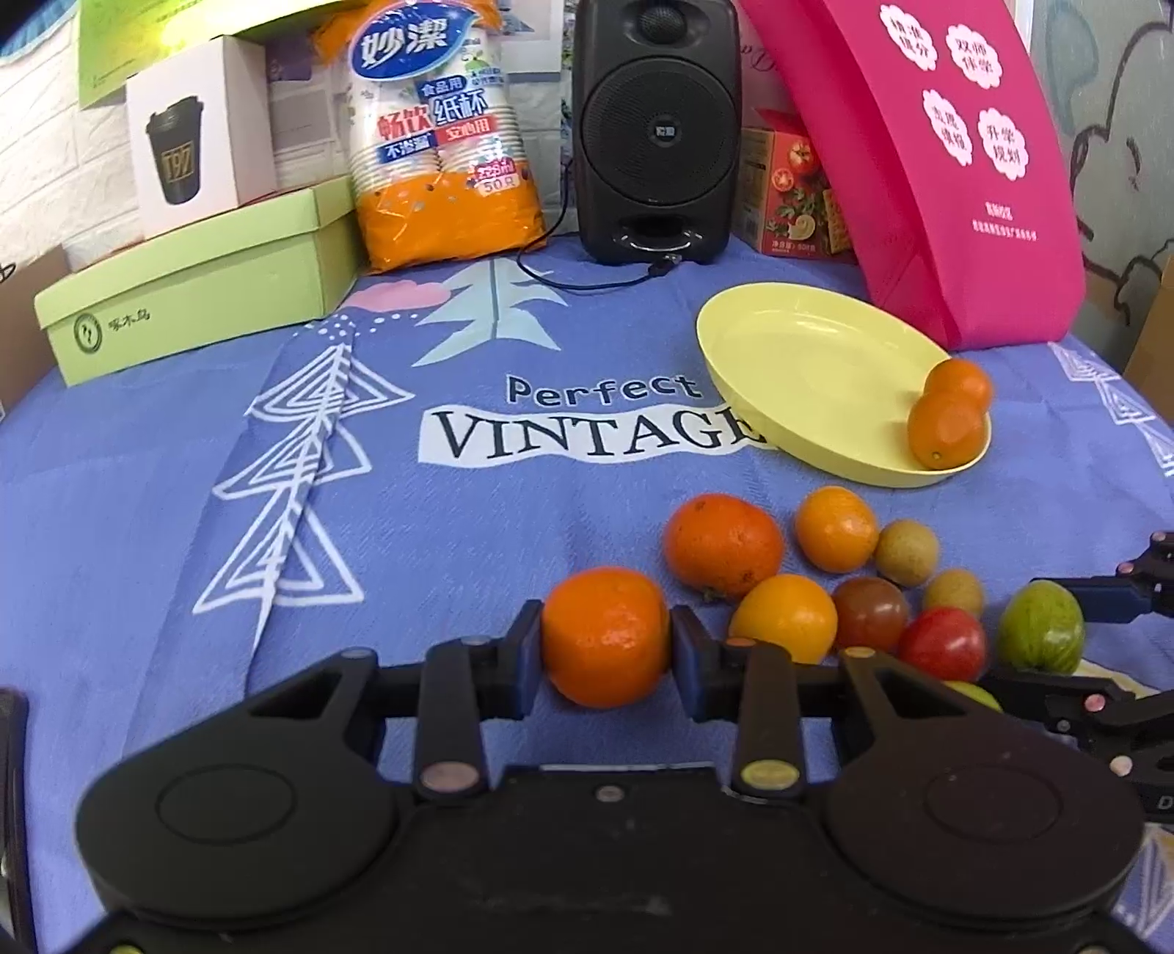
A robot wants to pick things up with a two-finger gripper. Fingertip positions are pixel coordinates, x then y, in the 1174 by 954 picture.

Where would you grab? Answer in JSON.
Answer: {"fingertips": [[795, 492], [841, 439]]}

